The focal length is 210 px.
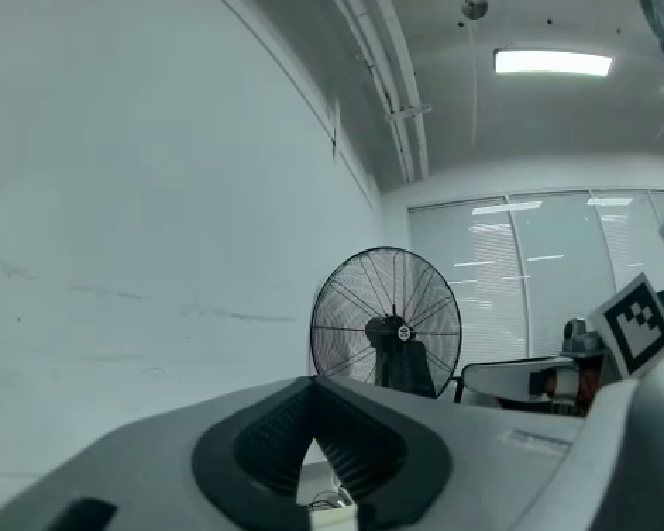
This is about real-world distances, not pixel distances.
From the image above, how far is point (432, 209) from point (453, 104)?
1.465 meters

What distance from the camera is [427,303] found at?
0.999 m

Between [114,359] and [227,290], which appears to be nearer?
[114,359]

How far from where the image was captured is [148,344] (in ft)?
0.912

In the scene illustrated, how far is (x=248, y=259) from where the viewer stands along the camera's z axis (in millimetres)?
532

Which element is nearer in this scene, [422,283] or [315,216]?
[315,216]

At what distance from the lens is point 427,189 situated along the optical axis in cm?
230.0

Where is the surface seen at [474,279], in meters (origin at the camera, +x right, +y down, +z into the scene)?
(1.384, 0.122, 1.911)

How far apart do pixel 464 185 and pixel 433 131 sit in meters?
0.919

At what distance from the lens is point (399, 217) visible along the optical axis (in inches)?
91.89

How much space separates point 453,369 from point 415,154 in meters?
2.024

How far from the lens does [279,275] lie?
64.8 cm

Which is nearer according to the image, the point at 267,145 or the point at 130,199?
the point at 130,199

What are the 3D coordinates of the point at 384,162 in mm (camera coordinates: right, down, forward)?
(683, -1311, 2596)

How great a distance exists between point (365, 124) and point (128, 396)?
2.919 m

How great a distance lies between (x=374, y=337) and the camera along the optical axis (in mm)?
913

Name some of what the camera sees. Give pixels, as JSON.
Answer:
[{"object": "case", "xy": [333, 497]}]

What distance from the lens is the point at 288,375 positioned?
62.6 centimetres
